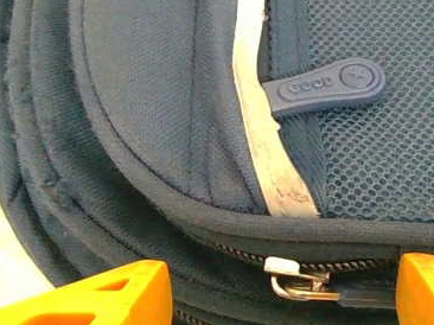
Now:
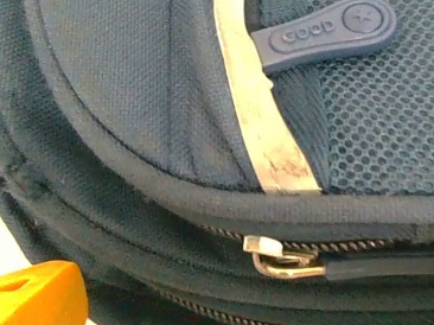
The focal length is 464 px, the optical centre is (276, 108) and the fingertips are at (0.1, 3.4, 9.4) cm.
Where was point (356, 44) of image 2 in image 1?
[351, 97]
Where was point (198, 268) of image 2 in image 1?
[207, 286]
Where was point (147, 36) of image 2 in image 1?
[174, 81]
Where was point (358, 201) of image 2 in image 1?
[352, 223]
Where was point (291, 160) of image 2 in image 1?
[294, 188]
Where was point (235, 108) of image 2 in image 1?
[248, 143]
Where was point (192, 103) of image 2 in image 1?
[210, 139]
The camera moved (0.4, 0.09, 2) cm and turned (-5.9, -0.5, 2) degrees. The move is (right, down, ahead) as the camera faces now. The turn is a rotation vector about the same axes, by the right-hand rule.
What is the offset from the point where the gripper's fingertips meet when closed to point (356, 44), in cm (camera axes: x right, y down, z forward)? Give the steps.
Match in image 1: (351, 97)
Lens distortion: small
With the camera's turn undone = (351, 97) rotated by (5.9, 0.5, -2) degrees = (355, 46)
Parallax in y = 46 - 44 = 2 px, too small to triangulate
Depth ≈ 8.8 cm
Right of the camera = (x - centre x) · depth / focal length = (356 - 276) · 8.8 / 464 = 1.5 cm
Down from the camera = (y - centre y) · depth / focal length = (44 - 108) · 8.8 / 464 = -1.2 cm
From the fingertips = (right, down, depth) - fingertips = (1.5, -1.2, 8.8) - (0.1, 3.4, 9.4) = (1.4, -4.6, -0.6) cm
If I closed now, would that point be between the fingertips? no
